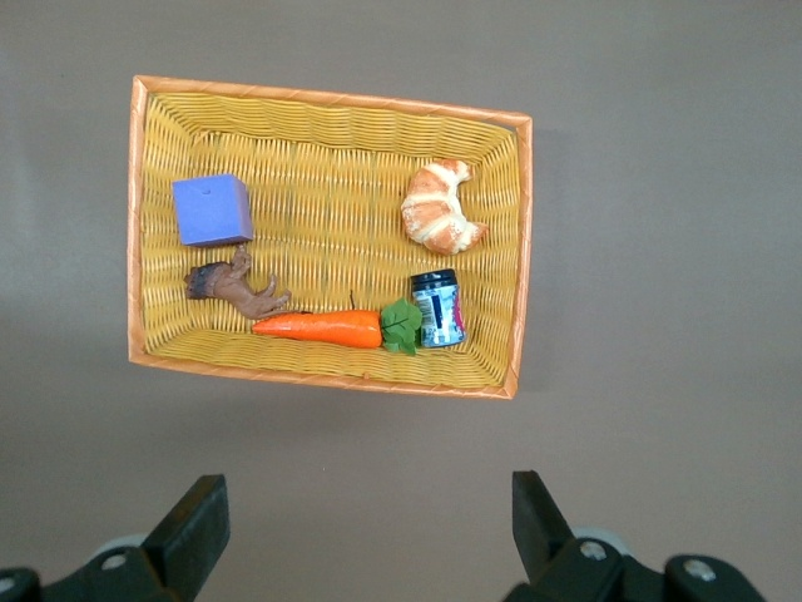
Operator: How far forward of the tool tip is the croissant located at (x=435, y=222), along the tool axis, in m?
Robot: 0.348 m
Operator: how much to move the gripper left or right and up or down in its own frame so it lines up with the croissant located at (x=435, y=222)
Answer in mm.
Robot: 46 mm to the right and 103 mm up
